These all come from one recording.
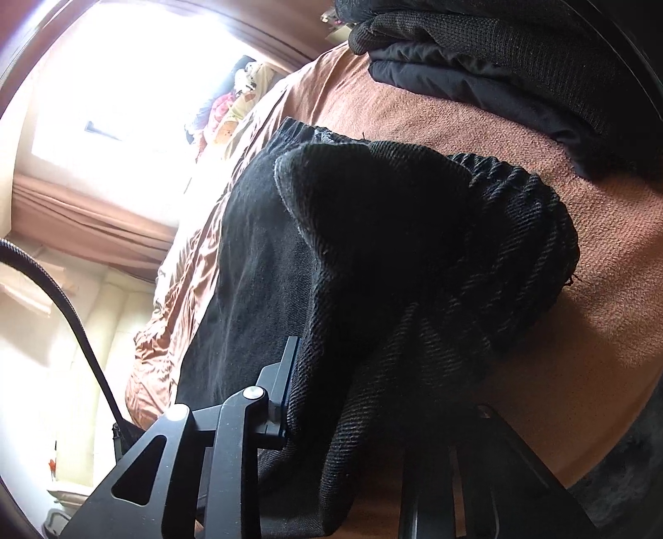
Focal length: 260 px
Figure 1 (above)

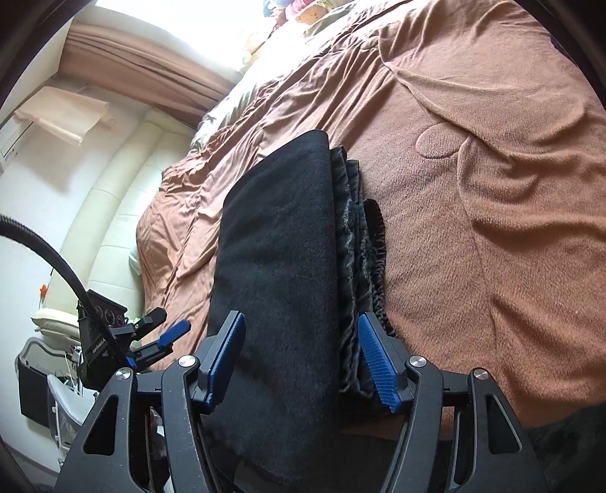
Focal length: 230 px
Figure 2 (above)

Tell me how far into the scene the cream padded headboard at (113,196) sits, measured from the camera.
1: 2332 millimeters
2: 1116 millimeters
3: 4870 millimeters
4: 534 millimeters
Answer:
2
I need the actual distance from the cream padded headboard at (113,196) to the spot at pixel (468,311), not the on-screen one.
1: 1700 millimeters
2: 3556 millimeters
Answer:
1
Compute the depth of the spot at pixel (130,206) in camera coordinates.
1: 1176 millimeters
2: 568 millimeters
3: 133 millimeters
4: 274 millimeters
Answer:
1
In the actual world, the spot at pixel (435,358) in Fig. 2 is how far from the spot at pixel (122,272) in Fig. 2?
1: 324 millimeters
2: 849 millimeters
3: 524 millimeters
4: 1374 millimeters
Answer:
4
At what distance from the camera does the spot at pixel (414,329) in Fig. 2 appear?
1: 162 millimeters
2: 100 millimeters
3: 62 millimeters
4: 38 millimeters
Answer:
1
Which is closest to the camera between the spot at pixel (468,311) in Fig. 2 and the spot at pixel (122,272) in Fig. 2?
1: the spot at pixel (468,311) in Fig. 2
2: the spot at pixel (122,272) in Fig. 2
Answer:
1
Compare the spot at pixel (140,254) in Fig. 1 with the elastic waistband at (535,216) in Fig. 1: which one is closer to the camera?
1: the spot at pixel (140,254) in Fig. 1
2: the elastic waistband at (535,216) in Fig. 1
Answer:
2
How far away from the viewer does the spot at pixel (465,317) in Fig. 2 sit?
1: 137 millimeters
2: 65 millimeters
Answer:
1
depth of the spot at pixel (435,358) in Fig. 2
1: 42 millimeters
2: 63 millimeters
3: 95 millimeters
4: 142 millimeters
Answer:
4
